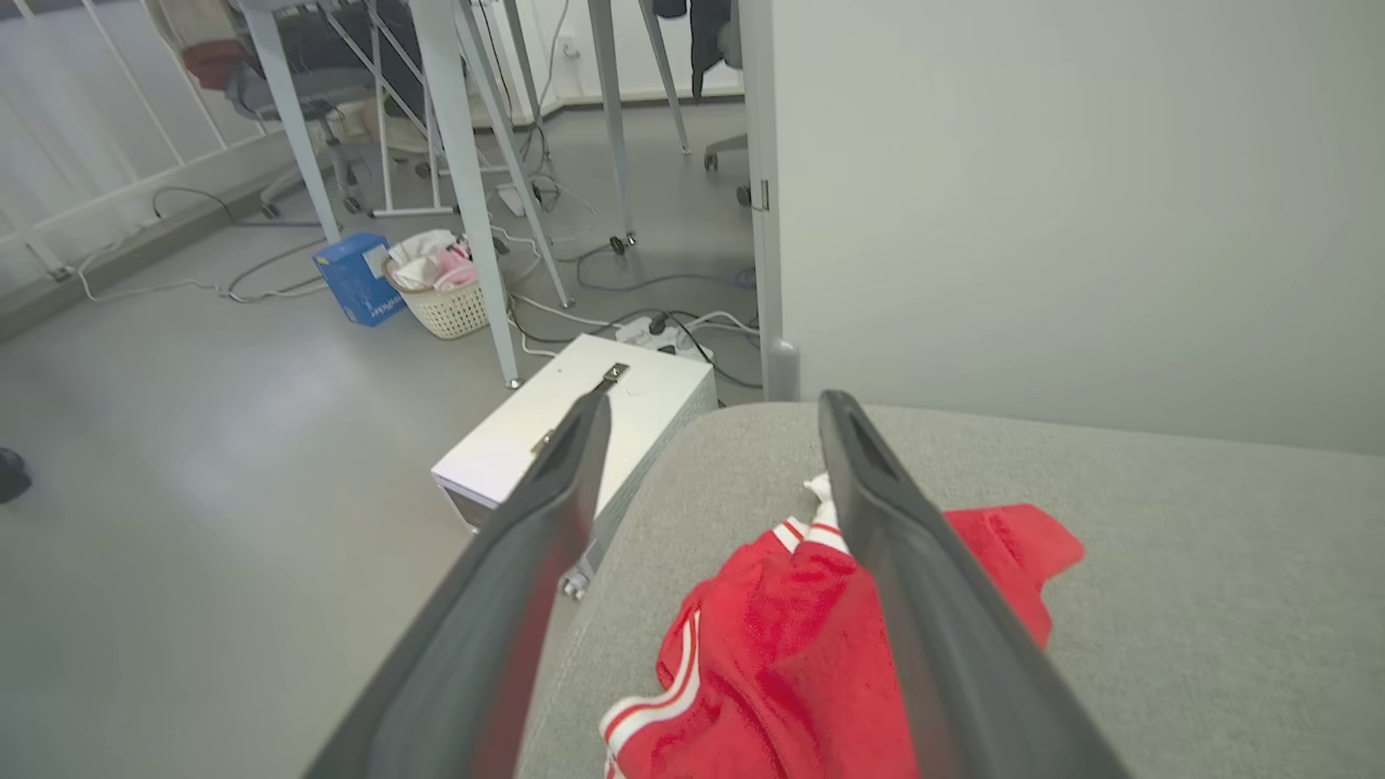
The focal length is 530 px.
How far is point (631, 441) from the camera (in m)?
0.688
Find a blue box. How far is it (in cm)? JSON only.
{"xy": [353, 258], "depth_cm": 127.1}
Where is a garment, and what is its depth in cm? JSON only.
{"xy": [776, 707], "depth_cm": 19.4}
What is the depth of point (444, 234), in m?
1.349
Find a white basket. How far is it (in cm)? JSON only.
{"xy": [449, 312], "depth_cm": 120.0}
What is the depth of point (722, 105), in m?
2.751
